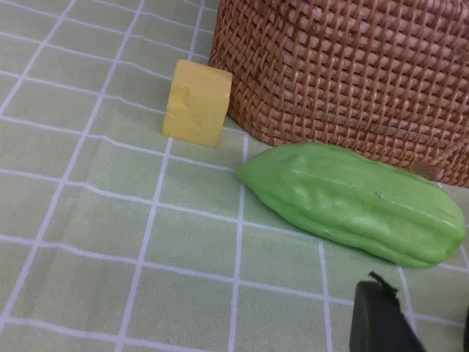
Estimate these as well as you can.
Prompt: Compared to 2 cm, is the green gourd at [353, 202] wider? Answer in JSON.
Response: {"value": true}

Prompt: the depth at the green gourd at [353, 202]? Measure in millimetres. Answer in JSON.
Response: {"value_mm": 243}

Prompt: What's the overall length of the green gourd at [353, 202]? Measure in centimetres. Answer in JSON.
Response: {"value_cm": 12.2}

